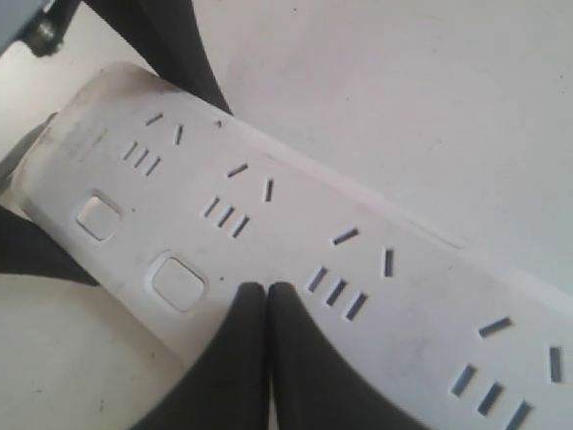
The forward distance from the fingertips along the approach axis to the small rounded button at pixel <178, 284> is 1.4 cm.
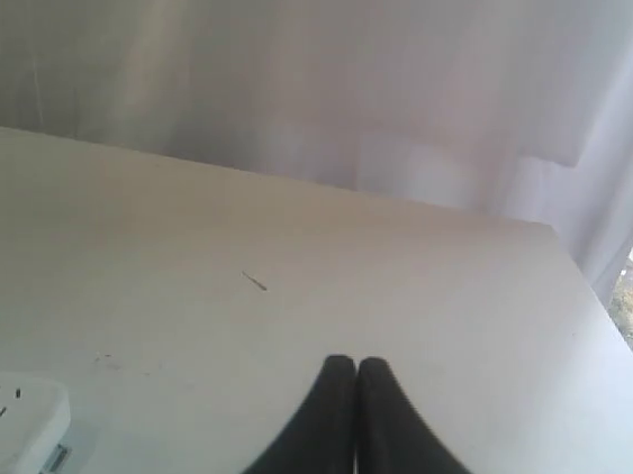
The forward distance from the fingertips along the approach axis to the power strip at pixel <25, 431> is 12.6 cm.
